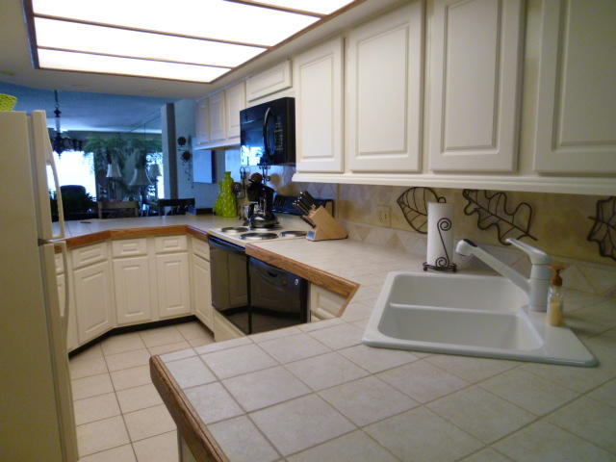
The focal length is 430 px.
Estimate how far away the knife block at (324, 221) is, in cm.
296.2
